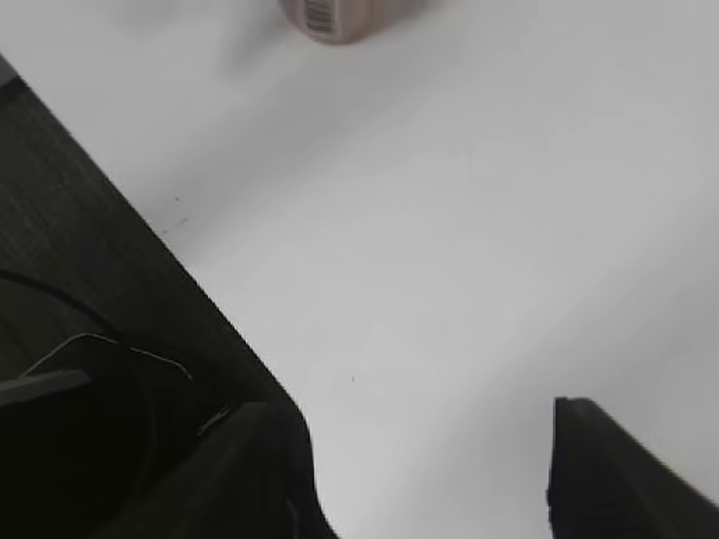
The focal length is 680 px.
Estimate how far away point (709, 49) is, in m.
0.446
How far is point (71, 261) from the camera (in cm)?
120.2
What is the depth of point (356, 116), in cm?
43.1
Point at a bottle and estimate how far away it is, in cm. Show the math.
Position in the image: (331, 21)
Edges: (293, 22), (372, 22)
Size in pixels = 372 - 293 = 79 px
Real size ≈ 5.0 cm
Depth = focal length · real size / size in pixels = 680 · 5.0 / 79 = 43.0 cm
